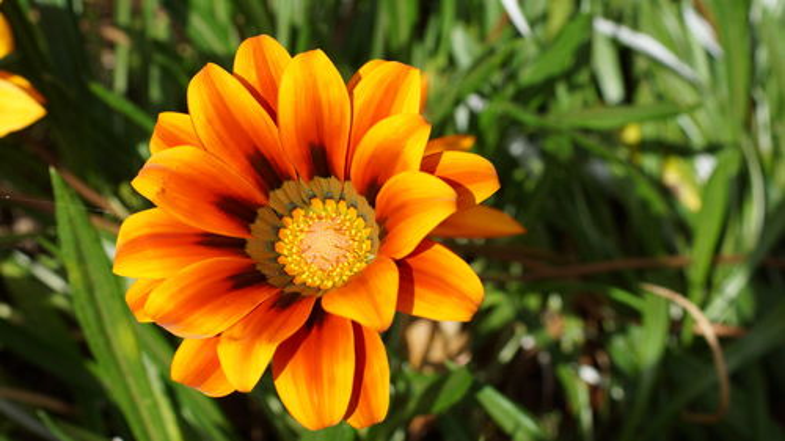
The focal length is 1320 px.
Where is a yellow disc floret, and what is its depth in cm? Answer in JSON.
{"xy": [324, 244], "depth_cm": 27.6}
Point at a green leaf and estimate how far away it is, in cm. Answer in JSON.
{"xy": [711, 222], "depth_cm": 35.6}
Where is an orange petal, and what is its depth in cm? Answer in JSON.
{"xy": [200, 190], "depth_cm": 24.7}
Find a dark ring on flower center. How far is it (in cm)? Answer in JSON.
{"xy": [313, 236], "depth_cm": 28.0}
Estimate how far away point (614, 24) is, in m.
0.391
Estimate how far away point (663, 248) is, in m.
0.371
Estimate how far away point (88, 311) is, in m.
0.284
